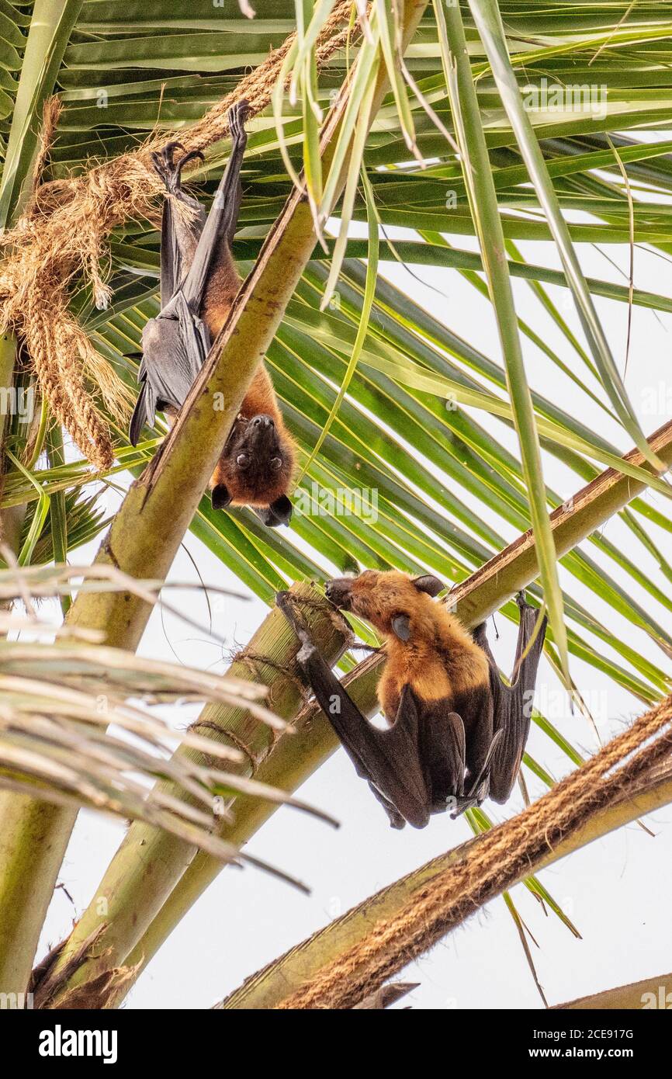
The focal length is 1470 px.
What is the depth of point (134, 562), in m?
0.721
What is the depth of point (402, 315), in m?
0.872
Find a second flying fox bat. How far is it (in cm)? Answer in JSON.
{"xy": [198, 328], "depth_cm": 94.5}
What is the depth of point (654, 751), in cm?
65.4
